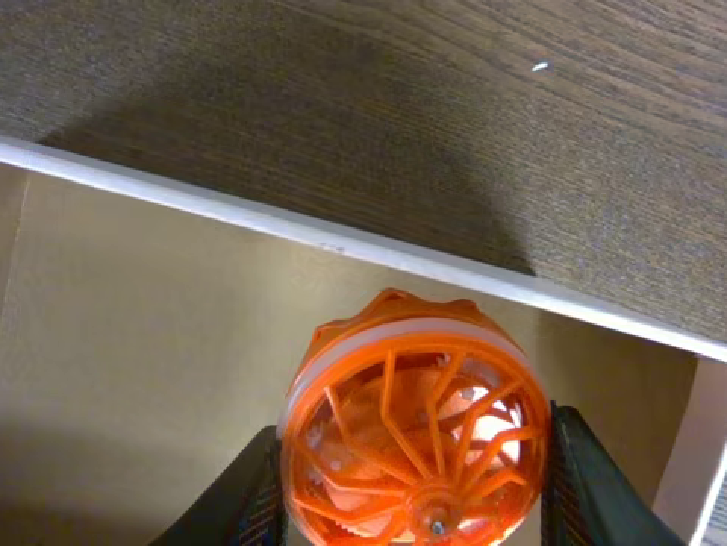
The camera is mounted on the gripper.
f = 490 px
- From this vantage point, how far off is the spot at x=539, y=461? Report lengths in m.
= 0.087
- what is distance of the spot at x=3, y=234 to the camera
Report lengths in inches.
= 6.9
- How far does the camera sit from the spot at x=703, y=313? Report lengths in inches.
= 7.3
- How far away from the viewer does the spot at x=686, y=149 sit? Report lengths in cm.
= 17.7
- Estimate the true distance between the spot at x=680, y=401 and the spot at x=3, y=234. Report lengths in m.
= 0.261
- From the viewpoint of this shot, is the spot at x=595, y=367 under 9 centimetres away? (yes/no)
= no
